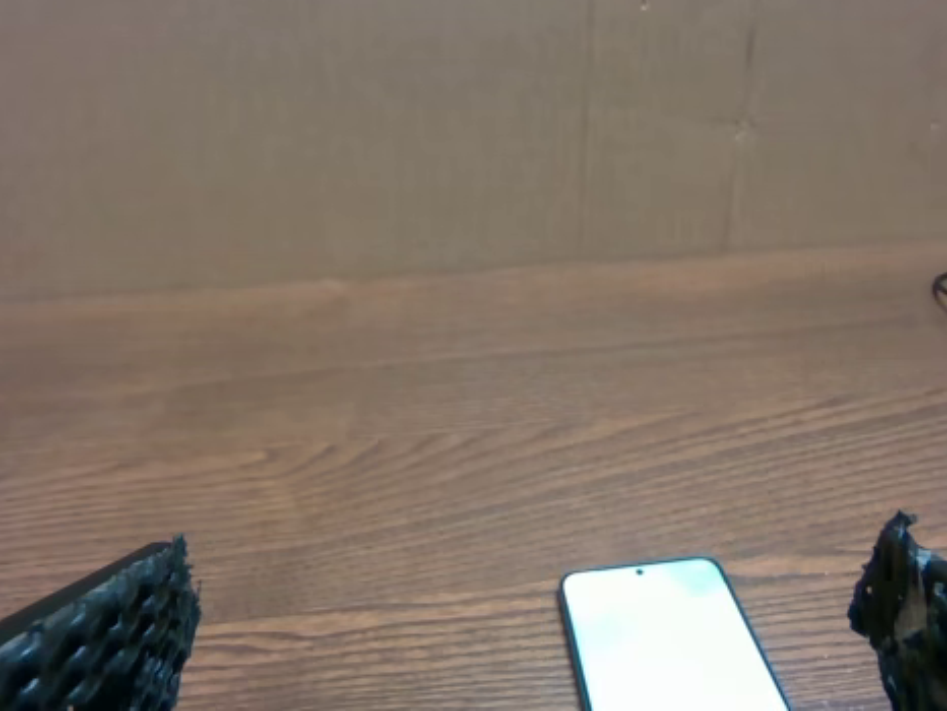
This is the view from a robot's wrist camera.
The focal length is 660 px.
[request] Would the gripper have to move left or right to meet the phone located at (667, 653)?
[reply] right
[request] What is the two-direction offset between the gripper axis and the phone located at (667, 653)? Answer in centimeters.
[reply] right 6.4 centimeters, then down 15.5 centimeters
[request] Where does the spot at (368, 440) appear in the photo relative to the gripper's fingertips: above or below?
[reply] above
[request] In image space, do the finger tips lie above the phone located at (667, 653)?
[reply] yes
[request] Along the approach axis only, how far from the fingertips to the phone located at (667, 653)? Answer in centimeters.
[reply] roughly 11.2 centimeters
